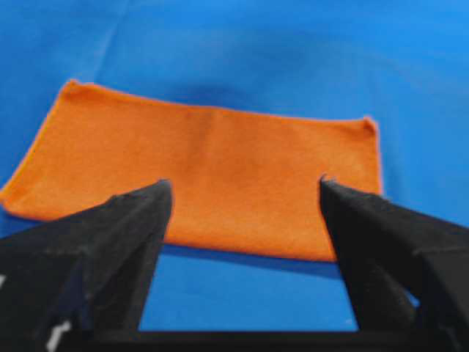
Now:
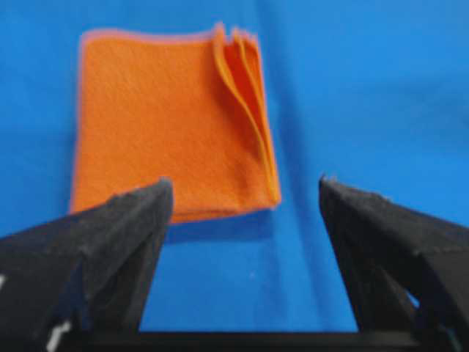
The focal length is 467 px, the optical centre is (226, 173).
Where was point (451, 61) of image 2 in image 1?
out of view
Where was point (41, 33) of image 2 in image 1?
[184, 86]
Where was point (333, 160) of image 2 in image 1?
hidden
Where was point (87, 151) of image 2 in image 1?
[209, 182]
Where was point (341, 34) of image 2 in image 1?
[447, 136]
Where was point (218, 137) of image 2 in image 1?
hidden
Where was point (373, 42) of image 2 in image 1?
out of view
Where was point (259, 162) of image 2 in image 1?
hidden
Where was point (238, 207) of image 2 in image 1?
hidden
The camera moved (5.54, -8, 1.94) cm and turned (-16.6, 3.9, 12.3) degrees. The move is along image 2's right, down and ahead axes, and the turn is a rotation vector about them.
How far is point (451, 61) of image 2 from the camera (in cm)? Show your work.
Same point in image 1: out of view, so can't triangulate
Depth ≈ 38.7 cm
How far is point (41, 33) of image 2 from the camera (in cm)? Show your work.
Same point in image 1: (184, 86)
Lens distortion: small
Without the rotation = (184, 86) rotated by (16.6, -3.9, -12.3) degrees = (111, -51)
Shift in y = -51 − 33 = -84 px
Pixels from centre = -51 − 173 = -224 px
Depth = (focal length × move down − pixels from centre × move ahead) ÷ shift = (467 × (-8) − (-224) × 1.94) ÷ (-84) = (-3736 − (-434.56)) ÷ (-84) = -3301.44 ÷ (-84) = 39.3 cm
